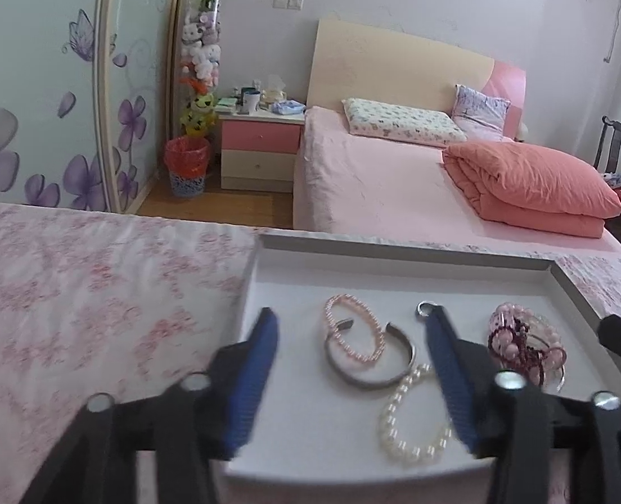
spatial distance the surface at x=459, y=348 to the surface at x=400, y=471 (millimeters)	133
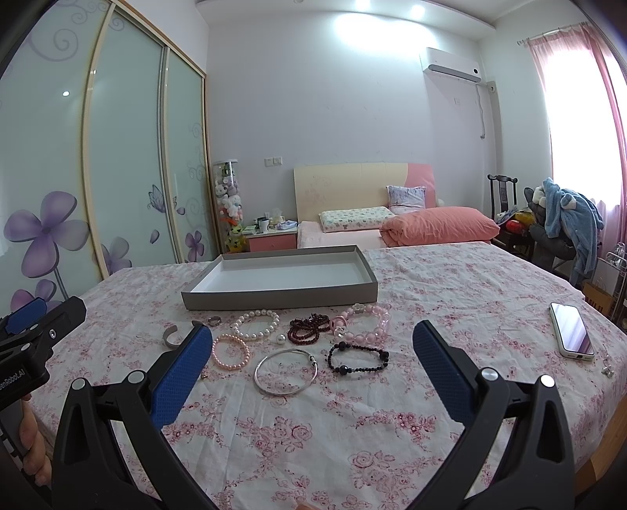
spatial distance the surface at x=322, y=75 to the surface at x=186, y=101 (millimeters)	1390
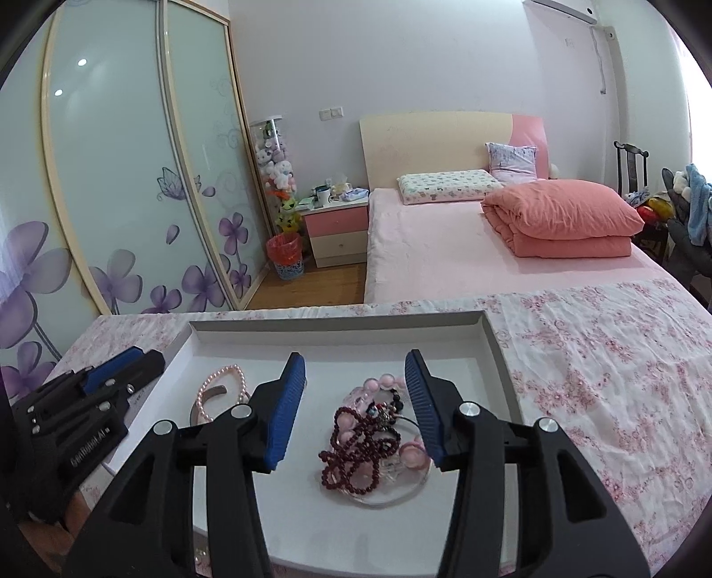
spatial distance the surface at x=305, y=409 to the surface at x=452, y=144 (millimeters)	2050
